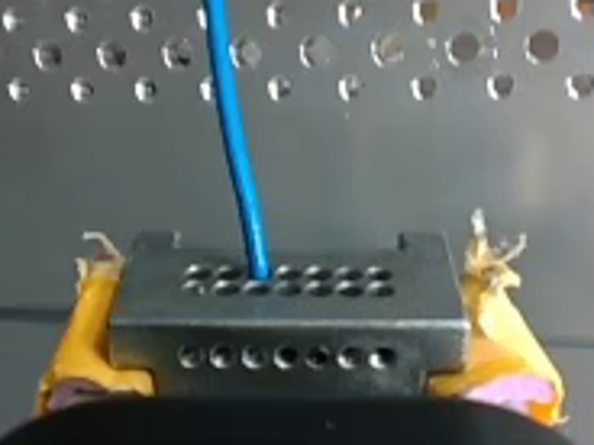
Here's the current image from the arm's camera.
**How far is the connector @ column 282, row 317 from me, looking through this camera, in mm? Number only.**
116

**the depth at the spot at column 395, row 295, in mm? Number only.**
120

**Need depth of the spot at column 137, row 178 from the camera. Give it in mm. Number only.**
285

